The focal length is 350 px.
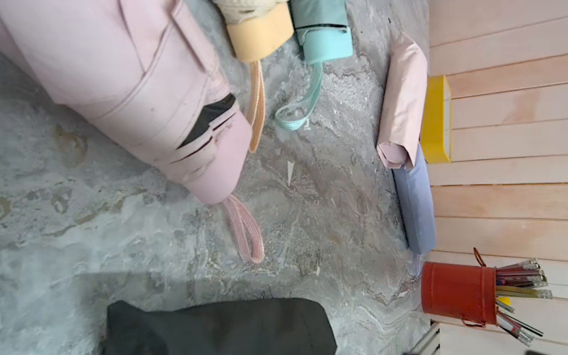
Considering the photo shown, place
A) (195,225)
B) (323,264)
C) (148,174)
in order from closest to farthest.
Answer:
1. (148,174)
2. (195,225)
3. (323,264)

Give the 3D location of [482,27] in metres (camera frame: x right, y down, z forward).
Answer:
(0.438, -0.310, 0.785)

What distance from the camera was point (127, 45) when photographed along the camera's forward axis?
0.12 m

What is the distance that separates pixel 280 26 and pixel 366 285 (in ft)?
0.95

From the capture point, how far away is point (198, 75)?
151 mm

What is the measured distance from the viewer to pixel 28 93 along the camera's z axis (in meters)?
0.13

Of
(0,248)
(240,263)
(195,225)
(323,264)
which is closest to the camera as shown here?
(0,248)

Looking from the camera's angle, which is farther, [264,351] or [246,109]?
[246,109]

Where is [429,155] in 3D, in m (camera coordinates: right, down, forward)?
(0.274, -0.039, 0.673)

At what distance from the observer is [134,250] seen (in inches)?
6.44

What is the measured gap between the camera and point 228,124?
0.18 meters

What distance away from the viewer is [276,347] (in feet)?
0.65

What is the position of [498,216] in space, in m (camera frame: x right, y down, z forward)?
(0.443, 0.077, 0.741)

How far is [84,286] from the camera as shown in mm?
144

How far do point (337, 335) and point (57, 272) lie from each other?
0.879ft

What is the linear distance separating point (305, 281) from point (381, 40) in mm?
334

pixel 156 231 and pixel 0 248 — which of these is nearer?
pixel 0 248

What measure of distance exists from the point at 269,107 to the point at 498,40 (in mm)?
731

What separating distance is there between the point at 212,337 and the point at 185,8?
135 mm

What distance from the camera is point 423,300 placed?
0.62m

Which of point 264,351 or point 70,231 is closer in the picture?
point 70,231

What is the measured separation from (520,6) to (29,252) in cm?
93.0

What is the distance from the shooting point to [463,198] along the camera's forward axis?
0.78 m
